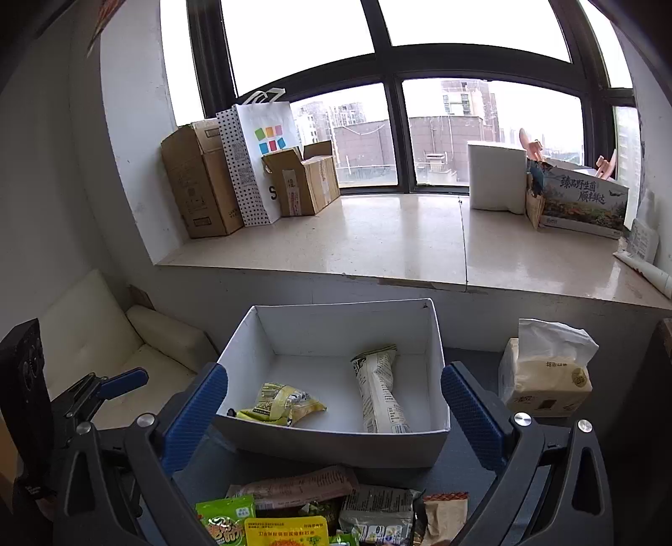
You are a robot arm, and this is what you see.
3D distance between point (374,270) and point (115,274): 1.29 m.
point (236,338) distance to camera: 0.37 m.
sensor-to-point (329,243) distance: 0.56 m.
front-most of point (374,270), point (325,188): Point (374,270).
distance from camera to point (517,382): 0.25 m.
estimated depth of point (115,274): 0.97 m.
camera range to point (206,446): 0.33 m.
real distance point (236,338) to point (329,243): 0.29 m.
